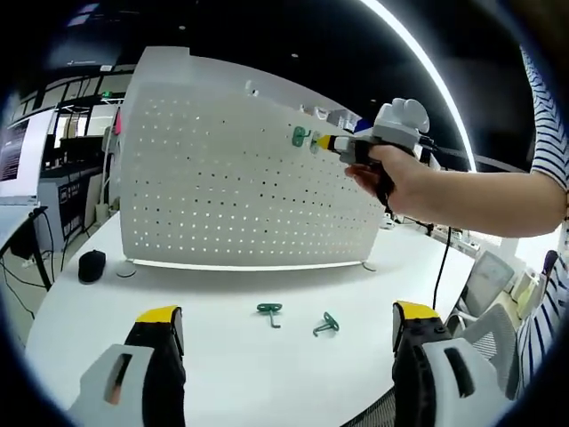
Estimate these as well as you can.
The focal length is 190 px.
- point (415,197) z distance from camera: 166 mm
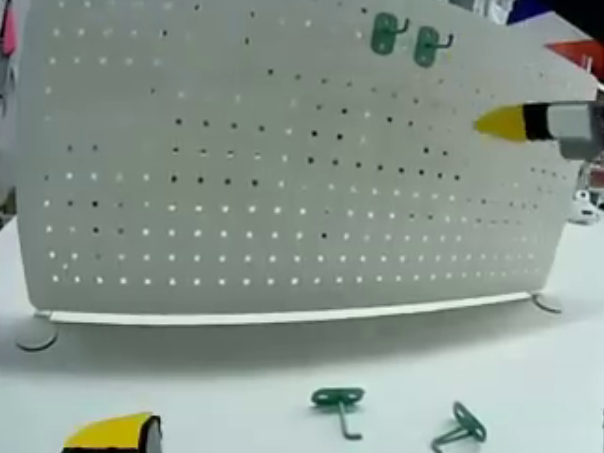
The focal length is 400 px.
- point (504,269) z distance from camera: 507 mm
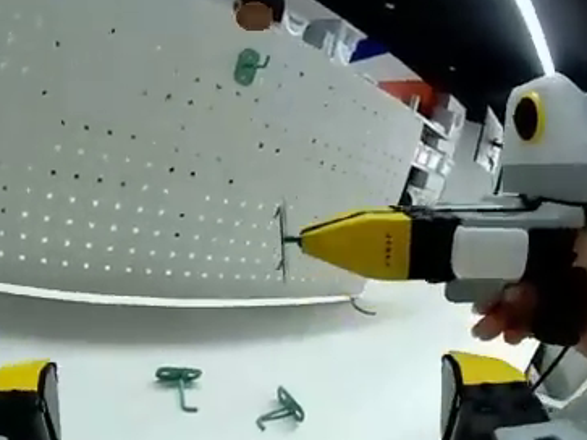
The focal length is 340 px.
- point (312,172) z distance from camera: 474 mm
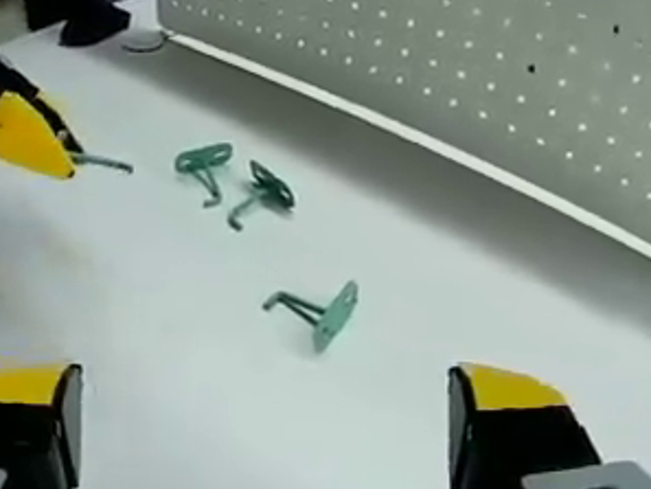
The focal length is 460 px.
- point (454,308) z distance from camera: 276 mm
